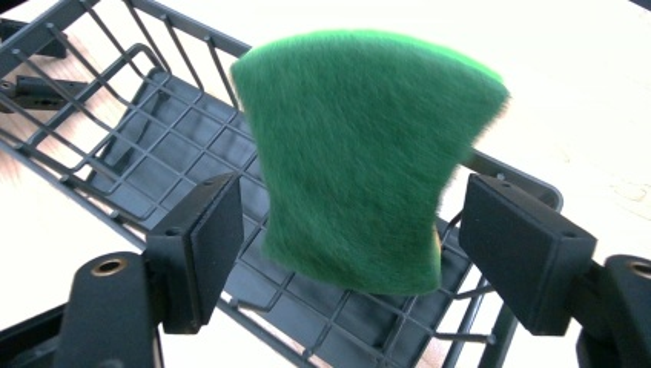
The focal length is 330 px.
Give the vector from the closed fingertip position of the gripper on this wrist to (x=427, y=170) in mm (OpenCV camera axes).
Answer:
(22, -10, -11)

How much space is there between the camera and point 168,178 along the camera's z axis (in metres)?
0.200

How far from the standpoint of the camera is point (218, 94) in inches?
10.09

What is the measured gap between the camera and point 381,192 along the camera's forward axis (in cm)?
11.0

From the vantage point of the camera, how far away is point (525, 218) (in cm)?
7.3

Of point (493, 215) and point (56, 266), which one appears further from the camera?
point (56, 266)

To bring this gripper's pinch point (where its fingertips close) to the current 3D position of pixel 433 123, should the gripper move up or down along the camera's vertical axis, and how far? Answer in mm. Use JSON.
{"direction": "up", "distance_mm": 24}

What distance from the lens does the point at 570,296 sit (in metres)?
0.066

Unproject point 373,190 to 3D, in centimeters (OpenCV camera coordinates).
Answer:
(1.6, 0.2, 11.1)

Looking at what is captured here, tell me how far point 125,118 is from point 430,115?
0.606 ft

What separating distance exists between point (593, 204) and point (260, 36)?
10.93 inches

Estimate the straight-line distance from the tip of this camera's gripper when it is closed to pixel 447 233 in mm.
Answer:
90

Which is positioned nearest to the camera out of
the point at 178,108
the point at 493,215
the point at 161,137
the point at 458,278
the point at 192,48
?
the point at 493,215

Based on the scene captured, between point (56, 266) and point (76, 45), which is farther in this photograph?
point (76, 45)

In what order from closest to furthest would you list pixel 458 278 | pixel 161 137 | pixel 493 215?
pixel 493 215
pixel 458 278
pixel 161 137

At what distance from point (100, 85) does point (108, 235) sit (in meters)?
0.093

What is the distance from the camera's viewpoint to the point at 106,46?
279 millimetres

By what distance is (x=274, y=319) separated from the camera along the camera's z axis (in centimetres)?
18.2

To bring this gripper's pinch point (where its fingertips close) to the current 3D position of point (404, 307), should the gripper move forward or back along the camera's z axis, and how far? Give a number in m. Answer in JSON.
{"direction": "forward", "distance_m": 0.050}

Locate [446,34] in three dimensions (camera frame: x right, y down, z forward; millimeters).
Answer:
(103, -127, 282)

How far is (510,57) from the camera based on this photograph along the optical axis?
271 millimetres

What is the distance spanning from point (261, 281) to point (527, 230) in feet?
0.476

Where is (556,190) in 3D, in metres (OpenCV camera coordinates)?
(0.071, 0.002, 0.101)

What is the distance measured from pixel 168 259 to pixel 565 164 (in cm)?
25.9

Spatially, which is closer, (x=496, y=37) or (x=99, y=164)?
(x=99, y=164)

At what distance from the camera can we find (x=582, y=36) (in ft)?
0.916

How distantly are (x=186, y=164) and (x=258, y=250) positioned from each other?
0.070 m
